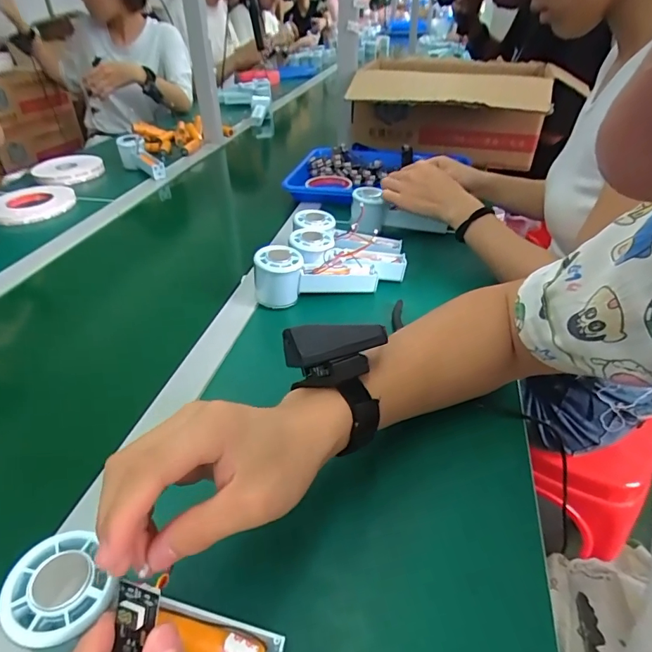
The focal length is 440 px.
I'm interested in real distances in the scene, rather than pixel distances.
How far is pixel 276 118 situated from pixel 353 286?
6.150 ft

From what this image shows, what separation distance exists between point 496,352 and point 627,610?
0.806 feet

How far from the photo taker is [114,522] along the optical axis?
0.643ft

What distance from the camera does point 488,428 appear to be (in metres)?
0.40

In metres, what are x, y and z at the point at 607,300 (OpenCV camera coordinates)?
(0.178, -0.016, 0.282)

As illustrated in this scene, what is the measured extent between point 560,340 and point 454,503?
0.495 ft

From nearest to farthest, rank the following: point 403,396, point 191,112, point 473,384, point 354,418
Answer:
point 354,418, point 403,396, point 473,384, point 191,112

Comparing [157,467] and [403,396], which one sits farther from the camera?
[403,396]

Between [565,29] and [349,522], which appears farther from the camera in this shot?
[565,29]

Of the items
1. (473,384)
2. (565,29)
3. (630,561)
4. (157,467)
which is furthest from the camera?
(565,29)

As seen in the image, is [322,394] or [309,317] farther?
[309,317]

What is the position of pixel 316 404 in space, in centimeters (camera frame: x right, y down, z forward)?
(-0.6, 5.2, 29.2)

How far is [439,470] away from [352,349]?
0.15 meters

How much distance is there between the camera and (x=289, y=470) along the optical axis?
24.8 cm

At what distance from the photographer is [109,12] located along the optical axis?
1.30 m

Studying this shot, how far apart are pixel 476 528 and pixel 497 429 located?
9.3 cm

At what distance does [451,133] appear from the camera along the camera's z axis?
93.3cm

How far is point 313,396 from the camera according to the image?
0.30 m

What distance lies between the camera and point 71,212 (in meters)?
0.80

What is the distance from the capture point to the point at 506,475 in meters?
0.37

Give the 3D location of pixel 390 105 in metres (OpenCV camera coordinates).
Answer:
(0.132, -0.449, 0.894)

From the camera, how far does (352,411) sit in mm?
299

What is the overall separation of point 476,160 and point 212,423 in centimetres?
89.4
